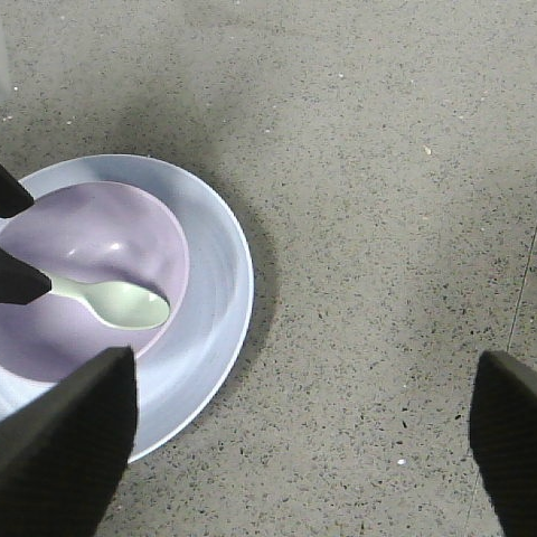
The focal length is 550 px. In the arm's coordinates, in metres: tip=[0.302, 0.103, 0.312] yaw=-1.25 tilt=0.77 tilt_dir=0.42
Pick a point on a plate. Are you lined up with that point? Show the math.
Plate: pixel (181, 371)
Going straight down, the gripper lands at: (340, 454)
Offset right in the image ≈ -0.105 m
Offset up in the image ≈ 0.050 m
Image right, in the arm's axes = (cos(yaw), sin(yaw)) = (cos(-1.25), sin(-1.25)) = (0.315, -0.949)
Image up, in the arm's axes = (-sin(yaw), cos(yaw)) = (0.949, 0.315)
Move = offset right * image right + offset up * image up = -0.105 * (0.315, -0.949) + 0.050 * (0.949, 0.315) = (0.014, 0.115) m
Goal = tip + move = (0.302, 0.103) + (0.014, 0.115) = (0.316, 0.218) m
Length of the move = sqrt(0.014^2 + 0.115^2) = 0.116 m
Lined up (within 0.02 m)? 0.116 >= 0.02, so no
